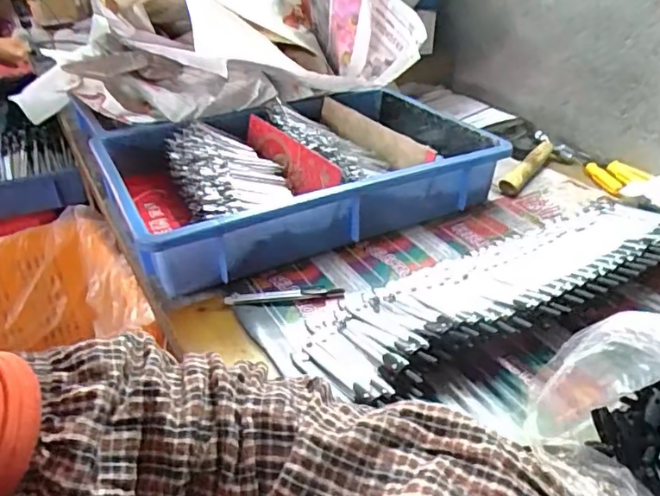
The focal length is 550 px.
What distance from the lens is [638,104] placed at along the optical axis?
0.706m

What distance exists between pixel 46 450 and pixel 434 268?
396 millimetres

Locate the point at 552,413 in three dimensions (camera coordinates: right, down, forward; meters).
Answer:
(0.168, 0.125, 0.419)

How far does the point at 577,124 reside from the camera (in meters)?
0.803

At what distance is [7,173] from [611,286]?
1005 mm

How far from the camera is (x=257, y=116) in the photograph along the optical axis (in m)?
0.740

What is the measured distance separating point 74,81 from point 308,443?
0.669m

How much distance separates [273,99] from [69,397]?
0.589 m

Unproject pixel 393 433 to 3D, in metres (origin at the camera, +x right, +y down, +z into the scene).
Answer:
(0.030, 0.086, 0.257)

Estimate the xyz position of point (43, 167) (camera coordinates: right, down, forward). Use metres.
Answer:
(-0.527, -0.148, 1.017)

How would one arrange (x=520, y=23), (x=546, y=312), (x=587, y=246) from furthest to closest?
(x=520, y=23), (x=587, y=246), (x=546, y=312)

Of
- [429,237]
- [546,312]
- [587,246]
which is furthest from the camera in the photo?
[429,237]

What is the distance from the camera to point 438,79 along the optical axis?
0.972 meters

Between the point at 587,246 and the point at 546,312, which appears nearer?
the point at 546,312

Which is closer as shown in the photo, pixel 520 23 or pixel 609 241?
pixel 609 241

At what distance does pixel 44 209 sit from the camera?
39.65 inches

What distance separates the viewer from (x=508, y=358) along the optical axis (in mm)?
456

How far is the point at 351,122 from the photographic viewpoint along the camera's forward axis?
739 millimetres

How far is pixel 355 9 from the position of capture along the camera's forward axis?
2.322ft

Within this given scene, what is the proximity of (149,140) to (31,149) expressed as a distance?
1.539 feet

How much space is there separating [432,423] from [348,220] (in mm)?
335

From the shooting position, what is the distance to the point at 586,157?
2.523 ft

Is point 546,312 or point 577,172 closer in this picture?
point 546,312
